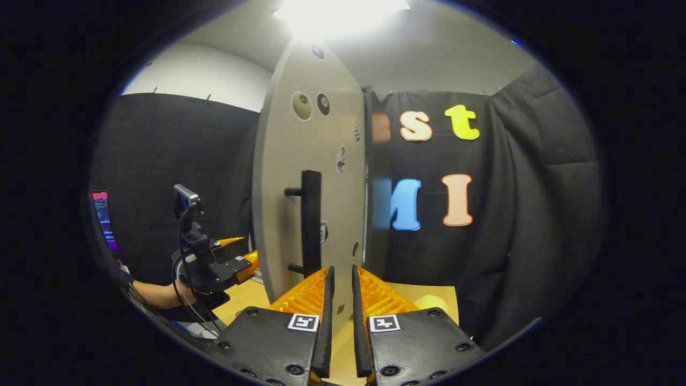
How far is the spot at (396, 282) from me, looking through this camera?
802 mm
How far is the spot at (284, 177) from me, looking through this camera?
155 mm
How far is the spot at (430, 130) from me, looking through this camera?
806 mm
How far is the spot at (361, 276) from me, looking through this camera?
117 mm
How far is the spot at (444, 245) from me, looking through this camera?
729 mm
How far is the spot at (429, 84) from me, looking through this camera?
854 mm
